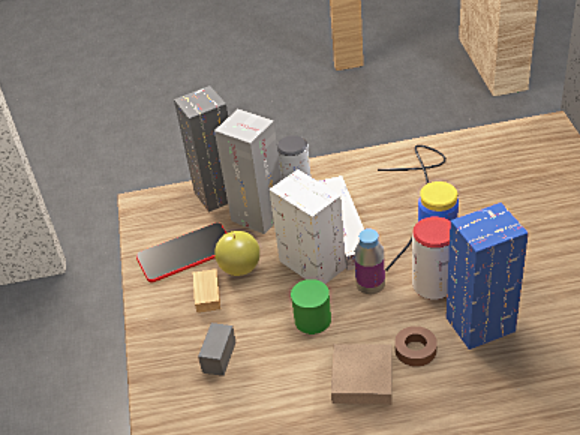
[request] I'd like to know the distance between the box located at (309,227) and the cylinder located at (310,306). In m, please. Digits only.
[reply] 0.12
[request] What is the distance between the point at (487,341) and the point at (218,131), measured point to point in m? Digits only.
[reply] 0.53
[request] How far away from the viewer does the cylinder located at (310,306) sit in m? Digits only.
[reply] 1.34
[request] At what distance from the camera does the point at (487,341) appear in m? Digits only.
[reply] 1.33
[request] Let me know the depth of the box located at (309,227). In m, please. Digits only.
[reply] 1.36
